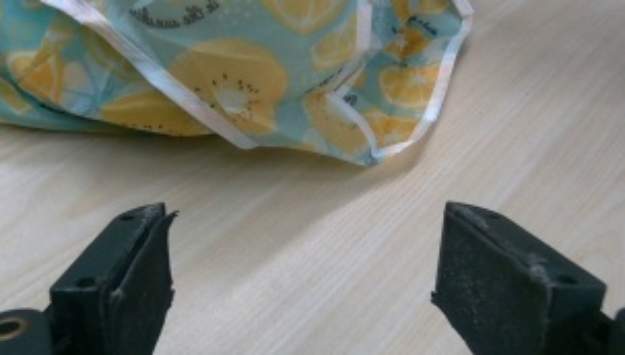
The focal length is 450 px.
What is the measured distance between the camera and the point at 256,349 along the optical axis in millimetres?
162

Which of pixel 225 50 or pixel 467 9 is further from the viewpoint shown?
pixel 467 9

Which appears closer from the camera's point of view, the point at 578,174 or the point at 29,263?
the point at 29,263

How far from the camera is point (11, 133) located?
20.9cm

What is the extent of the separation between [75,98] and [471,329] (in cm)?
16.1

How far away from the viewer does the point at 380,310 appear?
182mm

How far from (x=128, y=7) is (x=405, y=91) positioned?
6.72 inches

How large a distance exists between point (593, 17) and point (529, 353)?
0.392m

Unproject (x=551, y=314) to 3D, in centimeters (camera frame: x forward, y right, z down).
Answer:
(7.0, 3.6, 2.1)

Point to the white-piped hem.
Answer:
(246, 139)

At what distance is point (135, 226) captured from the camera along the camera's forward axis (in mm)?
84

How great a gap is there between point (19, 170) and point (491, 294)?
8.02 inches

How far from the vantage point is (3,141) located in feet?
0.671

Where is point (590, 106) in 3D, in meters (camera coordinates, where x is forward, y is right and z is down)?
(0.301, 0.174, -0.044)

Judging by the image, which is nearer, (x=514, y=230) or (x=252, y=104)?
(x=514, y=230)

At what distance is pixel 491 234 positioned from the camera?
8.7 cm

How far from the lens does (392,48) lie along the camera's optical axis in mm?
305

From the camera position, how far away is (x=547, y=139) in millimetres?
272
